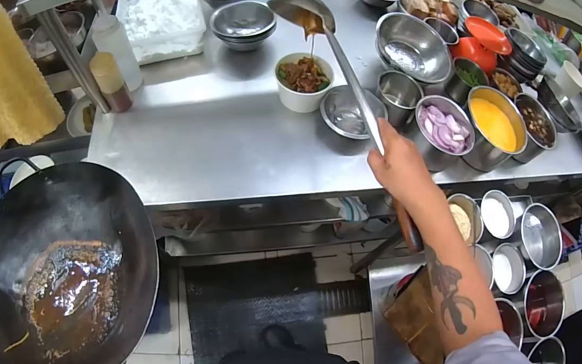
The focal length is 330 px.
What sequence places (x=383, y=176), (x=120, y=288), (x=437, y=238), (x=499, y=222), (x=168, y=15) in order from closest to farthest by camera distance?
1. (x=437, y=238)
2. (x=383, y=176)
3. (x=120, y=288)
4. (x=499, y=222)
5. (x=168, y=15)

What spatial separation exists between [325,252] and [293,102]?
884mm

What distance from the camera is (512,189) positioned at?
1.153 meters

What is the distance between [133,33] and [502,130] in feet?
3.503

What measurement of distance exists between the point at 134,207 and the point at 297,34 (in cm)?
69.2

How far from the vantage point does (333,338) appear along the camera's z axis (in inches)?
52.42

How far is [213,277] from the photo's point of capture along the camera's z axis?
1.404 metres

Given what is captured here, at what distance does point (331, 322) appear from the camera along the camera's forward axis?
1.346m

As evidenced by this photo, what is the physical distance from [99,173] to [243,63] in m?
0.519

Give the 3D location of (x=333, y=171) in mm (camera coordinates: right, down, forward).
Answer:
(99, -25, 763)

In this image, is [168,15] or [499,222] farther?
[168,15]

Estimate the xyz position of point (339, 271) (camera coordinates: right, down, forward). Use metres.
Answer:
(0.229, 0.399, 1.463)

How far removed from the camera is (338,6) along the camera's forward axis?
101.9 centimetres

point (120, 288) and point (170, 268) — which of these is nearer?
point (120, 288)

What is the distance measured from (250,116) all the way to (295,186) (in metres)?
0.216

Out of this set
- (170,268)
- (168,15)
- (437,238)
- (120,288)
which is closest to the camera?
(437,238)

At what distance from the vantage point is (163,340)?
1.211 m

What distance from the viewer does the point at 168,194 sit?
68.0cm

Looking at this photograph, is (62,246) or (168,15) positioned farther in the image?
(168,15)

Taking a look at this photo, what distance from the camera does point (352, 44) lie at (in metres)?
0.945

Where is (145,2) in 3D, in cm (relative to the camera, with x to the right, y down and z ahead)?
(-45.6, -60.7, 90.9)

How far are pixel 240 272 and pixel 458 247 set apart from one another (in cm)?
117.2

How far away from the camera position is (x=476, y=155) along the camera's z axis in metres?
0.781
